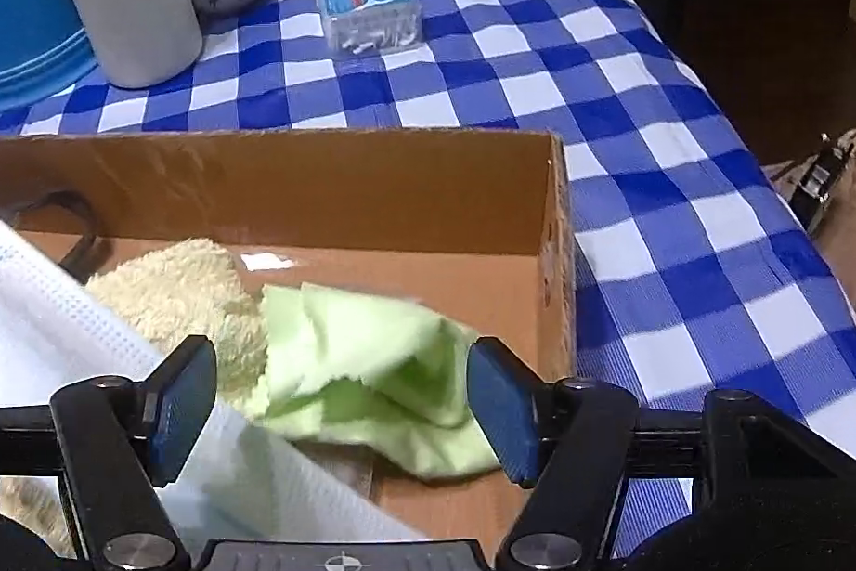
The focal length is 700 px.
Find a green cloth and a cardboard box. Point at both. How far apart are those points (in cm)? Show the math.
Green cloth: at (370, 379), depth ≈ 19.3 cm
Cardboard box: at (252, 183), depth ≈ 27.1 cm
Gap in the image plane ≈ 7.1 cm
Depth gap = 27.1 − 19.3 = 7.8 cm
Straight-line distance = √(gap in the image plane² + depth gap²) = √(7.1² + 7.8²) = 10.5 cm
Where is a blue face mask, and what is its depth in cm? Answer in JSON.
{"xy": [9, 312], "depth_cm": 16.6}
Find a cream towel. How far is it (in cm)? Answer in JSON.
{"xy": [176, 286], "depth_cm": 21.0}
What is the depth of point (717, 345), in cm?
23.0
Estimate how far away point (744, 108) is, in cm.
139.9
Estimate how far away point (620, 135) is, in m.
0.32
